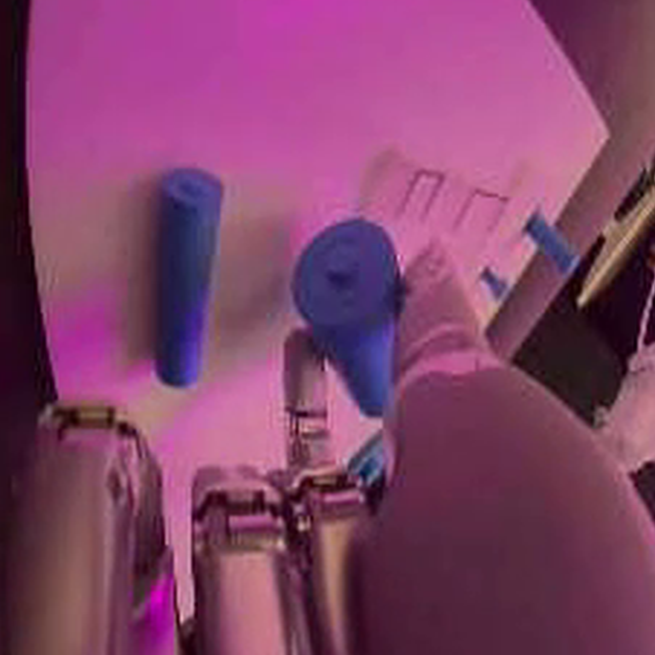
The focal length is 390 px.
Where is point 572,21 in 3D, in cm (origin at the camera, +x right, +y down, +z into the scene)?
(11.2, -12.9, 15.2)

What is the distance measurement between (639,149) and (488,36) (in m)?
0.448

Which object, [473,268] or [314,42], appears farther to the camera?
[473,268]

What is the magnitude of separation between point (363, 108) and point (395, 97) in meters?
0.013

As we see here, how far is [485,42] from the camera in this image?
13.0cm

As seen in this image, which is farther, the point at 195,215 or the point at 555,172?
the point at 555,172

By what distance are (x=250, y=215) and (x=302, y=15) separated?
0.048m

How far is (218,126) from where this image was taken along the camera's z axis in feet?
0.306

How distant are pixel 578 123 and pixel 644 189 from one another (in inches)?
63.23

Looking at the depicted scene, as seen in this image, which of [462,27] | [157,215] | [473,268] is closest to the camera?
[157,215]

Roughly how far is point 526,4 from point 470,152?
59 mm

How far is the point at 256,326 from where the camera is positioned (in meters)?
0.148

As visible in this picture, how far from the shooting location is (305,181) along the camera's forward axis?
4.84 inches

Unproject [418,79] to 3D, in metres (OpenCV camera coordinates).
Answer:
(0.028, -0.069, 0.124)

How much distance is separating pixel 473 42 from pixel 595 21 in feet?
0.360

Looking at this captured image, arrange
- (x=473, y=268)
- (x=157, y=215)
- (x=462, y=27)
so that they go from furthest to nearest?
(x=473, y=268) > (x=462, y=27) > (x=157, y=215)

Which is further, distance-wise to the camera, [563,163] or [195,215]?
[563,163]

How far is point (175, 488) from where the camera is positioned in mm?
167

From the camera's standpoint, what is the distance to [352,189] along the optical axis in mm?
139

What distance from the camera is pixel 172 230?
0.087 m

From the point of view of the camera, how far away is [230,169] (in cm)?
10.3

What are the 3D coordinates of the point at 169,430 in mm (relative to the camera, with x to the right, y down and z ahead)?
(-62, 30, 145)

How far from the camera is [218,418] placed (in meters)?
0.164
